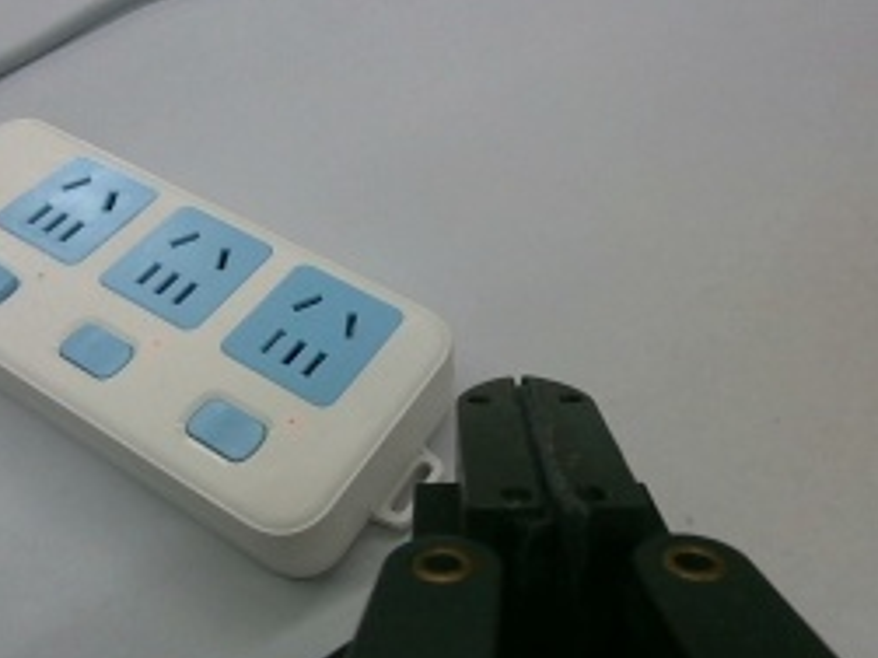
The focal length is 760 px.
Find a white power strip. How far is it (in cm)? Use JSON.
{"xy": [250, 372], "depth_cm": 18.7}
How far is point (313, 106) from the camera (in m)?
0.290
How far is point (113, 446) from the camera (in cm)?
18.4
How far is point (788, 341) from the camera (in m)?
0.232
